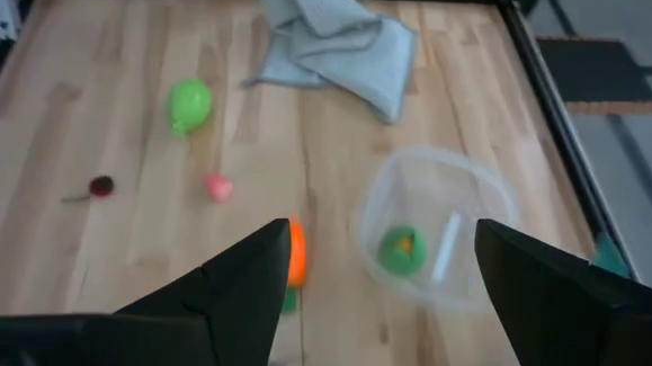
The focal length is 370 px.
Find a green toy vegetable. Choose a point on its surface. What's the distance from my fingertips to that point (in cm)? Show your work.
Where the fingertips would meet: at (393, 235), depth ≈ 10.9 cm
Green toy vegetable: at (191, 95), depth ≈ 43.0 cm
Forward = object depth − fingertip depth = 43.0 − 10.9 = 32.1 cm
Right of the fingertips ≈ -20.5 cm
Down from the fingertips ≈ -11.0 cm
Distance = √(forward² + right² + down²) = √(32.1² + (-20.5)² + (-11.0)²) = 39.6 cm
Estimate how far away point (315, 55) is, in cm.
51.4
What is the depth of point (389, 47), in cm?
52.1
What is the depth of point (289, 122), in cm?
47.5
